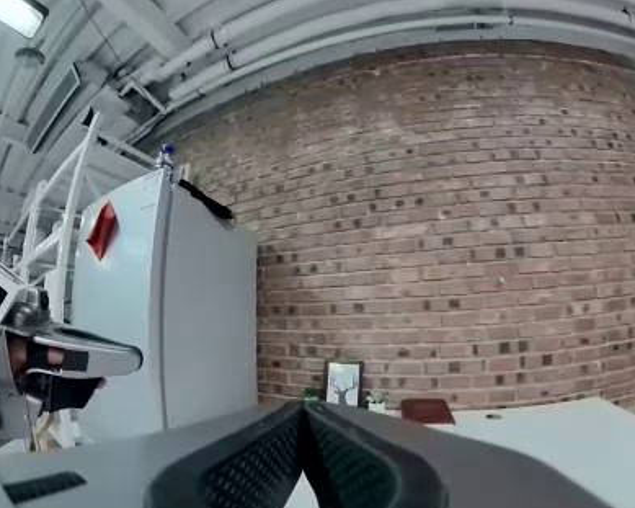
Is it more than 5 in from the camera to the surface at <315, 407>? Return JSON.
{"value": false}

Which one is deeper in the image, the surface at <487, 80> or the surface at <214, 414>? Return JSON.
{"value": "surface at <487, 80>"}

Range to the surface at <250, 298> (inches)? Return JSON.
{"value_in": 38.8}

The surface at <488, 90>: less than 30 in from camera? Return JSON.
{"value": false}

